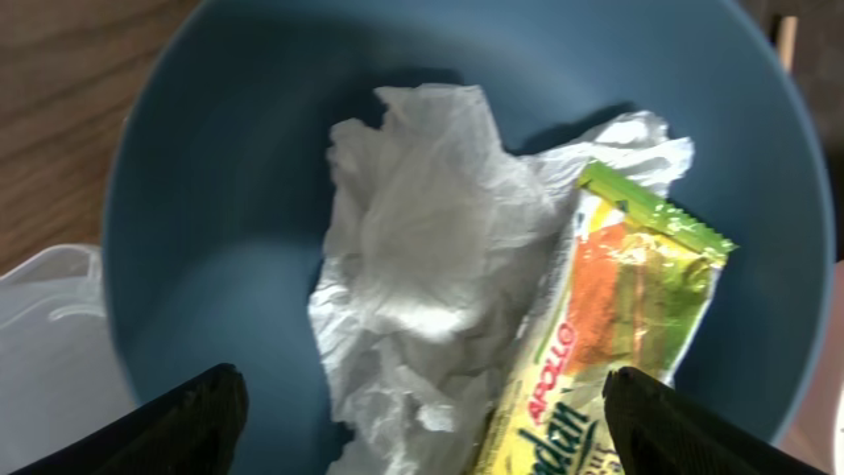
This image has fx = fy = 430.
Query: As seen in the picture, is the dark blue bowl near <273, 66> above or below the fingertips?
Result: above
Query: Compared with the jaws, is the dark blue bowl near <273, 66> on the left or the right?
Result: left
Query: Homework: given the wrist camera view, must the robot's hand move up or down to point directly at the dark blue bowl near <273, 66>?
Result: up
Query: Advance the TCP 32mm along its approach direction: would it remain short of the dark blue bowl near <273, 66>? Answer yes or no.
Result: yes
